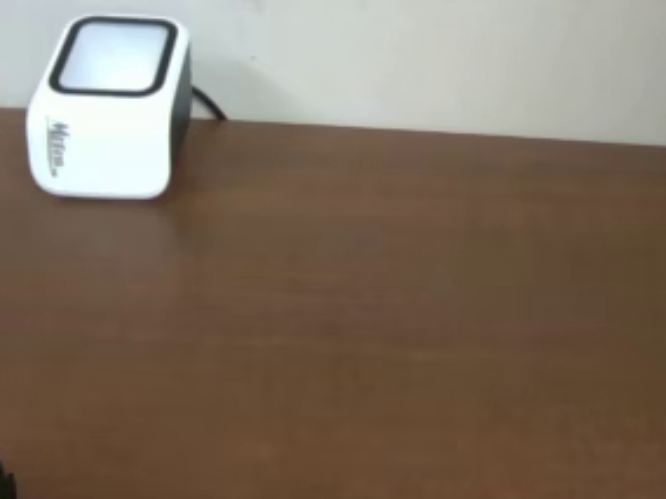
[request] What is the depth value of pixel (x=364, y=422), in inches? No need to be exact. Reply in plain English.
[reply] Pixel (x=364, y=422) sits about 13 inches away.
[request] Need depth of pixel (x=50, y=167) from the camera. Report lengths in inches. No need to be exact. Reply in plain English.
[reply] The depth is 19 inches.
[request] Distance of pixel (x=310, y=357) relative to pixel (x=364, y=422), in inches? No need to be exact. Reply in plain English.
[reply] Straight line: 2 inches.
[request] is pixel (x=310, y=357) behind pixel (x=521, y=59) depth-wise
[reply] No.
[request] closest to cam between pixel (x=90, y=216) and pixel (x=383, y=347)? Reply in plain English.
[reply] Closer: pixel (x=383, y=347)
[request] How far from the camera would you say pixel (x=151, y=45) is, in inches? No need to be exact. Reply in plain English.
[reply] I'd estimate 21 inches.
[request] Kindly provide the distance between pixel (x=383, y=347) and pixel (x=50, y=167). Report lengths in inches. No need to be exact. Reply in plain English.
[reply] It's about 10 inches.
